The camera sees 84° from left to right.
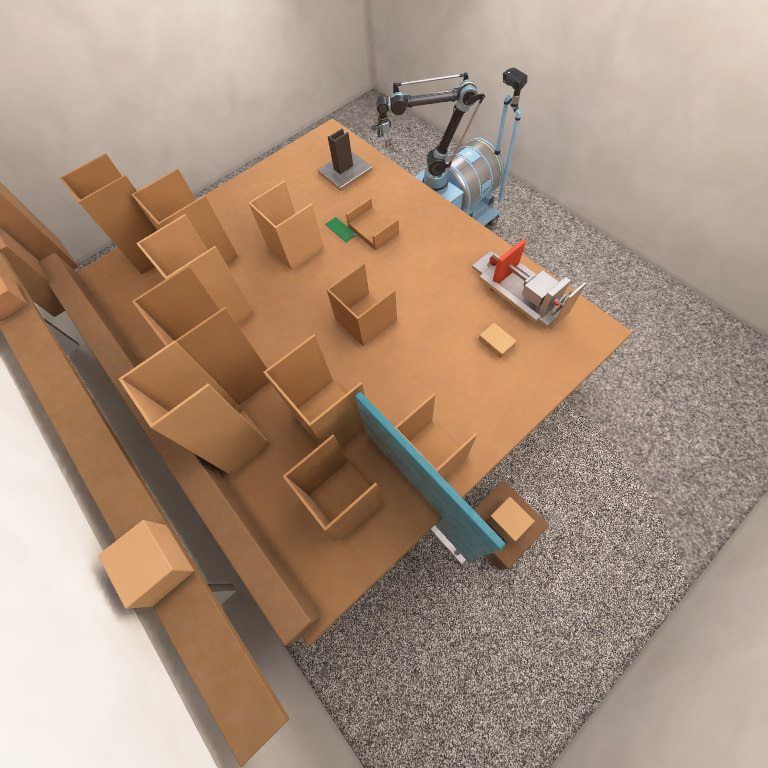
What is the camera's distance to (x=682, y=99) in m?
2.689

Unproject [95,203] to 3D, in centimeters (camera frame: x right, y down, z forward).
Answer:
(-166.1, -103.9, 243.5)

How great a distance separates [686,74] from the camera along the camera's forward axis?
2593 mm

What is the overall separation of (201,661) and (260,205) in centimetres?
243.4

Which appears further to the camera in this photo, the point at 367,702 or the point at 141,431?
the point at 141,431

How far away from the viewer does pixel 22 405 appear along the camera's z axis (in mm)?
1855

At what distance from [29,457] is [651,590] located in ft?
10.734

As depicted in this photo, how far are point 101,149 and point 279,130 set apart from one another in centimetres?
171.9

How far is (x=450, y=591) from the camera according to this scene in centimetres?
262.7

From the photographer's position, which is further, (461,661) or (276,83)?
(276,83)

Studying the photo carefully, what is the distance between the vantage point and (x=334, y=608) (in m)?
1.985

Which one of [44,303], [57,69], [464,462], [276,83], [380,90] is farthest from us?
[380,90]

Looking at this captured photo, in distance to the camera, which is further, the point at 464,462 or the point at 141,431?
the point at 141,431

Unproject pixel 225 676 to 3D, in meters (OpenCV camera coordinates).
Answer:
(-0.532, 0.981, 1.419)

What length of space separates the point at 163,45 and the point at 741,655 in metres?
5.227

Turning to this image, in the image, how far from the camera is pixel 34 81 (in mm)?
2961

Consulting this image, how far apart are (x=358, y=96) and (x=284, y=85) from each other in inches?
39.63

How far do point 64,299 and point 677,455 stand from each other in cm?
409.9

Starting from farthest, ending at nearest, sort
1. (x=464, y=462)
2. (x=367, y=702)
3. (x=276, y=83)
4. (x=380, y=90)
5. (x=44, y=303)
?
(x=380, y=90) > (x=276, y=83) > (x=44, y=303) > (x=367, y=702) > (x=464, y=462)

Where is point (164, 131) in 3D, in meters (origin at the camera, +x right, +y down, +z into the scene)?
(-1.932, -2.223, 3.722)

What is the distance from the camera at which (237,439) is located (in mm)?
2071

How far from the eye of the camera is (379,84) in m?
4.758

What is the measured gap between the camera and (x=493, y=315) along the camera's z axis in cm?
261.8
